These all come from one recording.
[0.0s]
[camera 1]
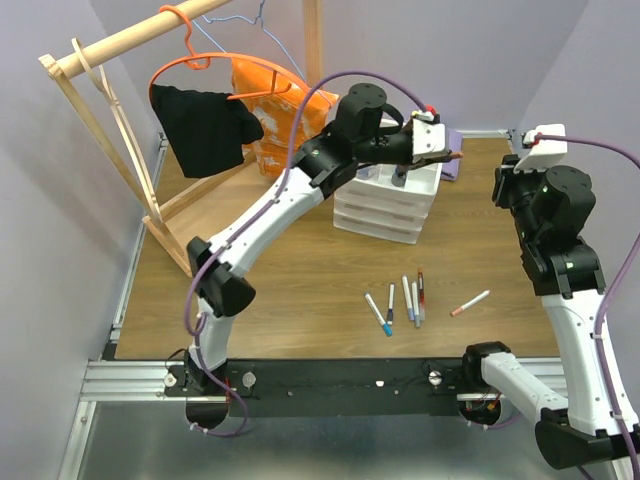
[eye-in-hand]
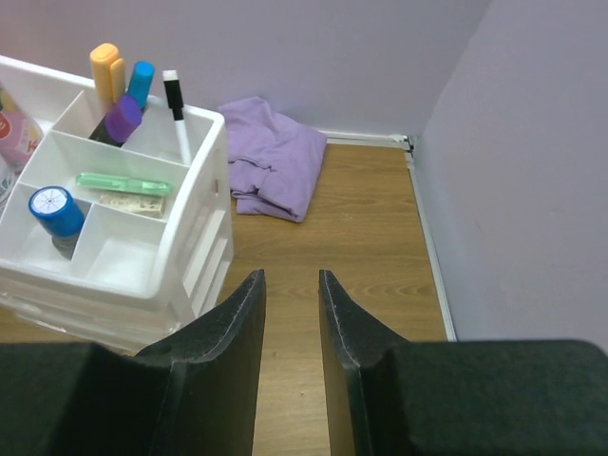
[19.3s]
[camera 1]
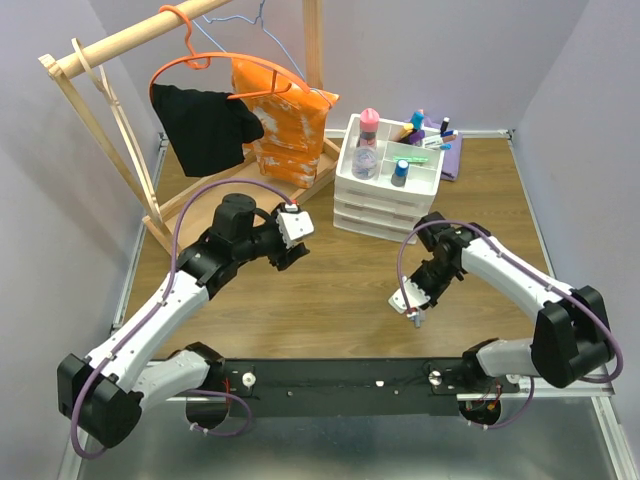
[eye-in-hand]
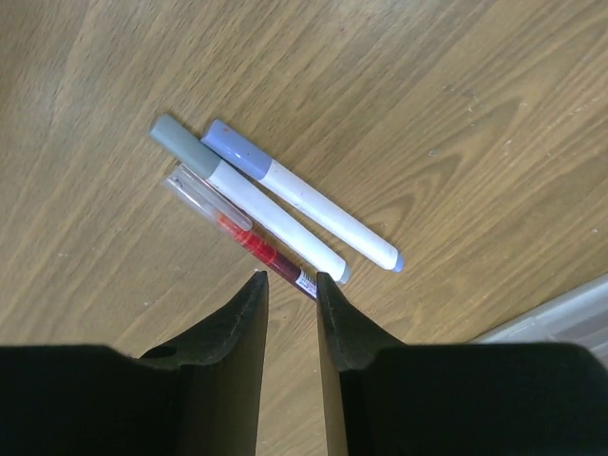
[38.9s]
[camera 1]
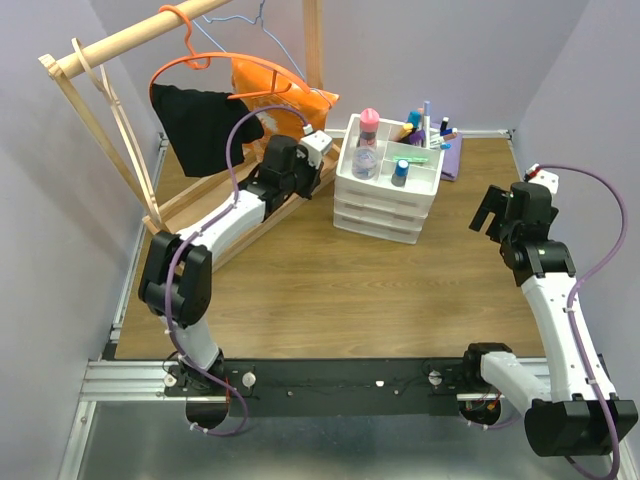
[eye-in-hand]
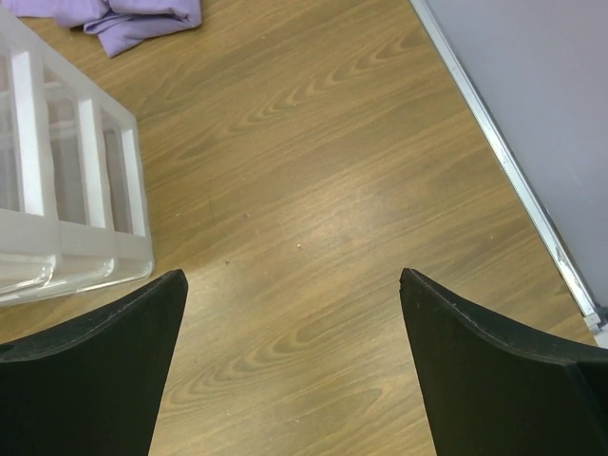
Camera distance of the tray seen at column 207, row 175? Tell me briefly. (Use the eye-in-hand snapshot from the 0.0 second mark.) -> Roughly 0.336 m.
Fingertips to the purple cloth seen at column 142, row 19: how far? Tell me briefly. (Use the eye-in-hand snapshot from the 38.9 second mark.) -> It measures 0.358 m.
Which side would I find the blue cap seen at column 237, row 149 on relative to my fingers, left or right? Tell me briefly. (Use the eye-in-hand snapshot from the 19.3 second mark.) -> Left.
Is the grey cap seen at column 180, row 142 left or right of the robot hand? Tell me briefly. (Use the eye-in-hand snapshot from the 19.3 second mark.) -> The grey cap seen at column 180, row 142? left.
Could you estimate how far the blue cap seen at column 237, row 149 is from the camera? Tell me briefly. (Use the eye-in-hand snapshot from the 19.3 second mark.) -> 0.160 m from the camera.
